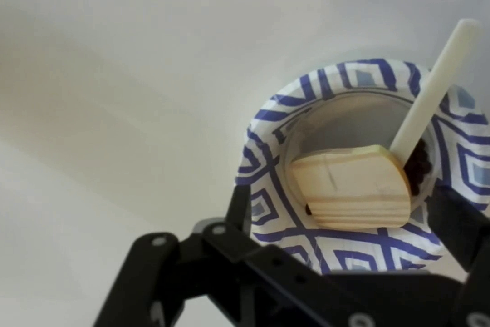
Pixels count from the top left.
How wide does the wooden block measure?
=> 68 millimetres
